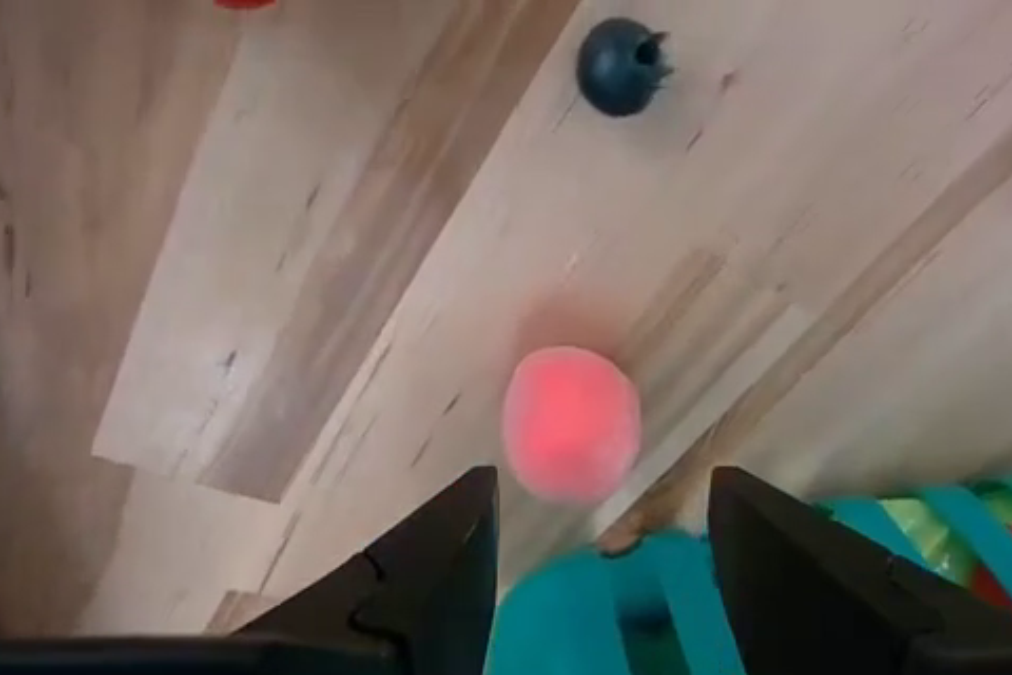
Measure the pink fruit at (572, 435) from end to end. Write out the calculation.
Real size ≈ 3.3 cm
Endpoints: (572, 346), (572, 503)
Size in the image = 503 - 346 = 157 px
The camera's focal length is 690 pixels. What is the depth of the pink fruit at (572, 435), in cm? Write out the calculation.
Depth = focal length * real size / size in the image = 690 * 3.3 / 157 = 14.5 cm
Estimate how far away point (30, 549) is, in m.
0.175
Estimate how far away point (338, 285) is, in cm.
13.9
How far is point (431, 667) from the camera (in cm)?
6.6
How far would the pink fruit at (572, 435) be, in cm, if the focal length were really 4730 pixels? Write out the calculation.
Depth = focal length * real size / size in the image = 4730 * 3.3 / 157 = 99.4 cm
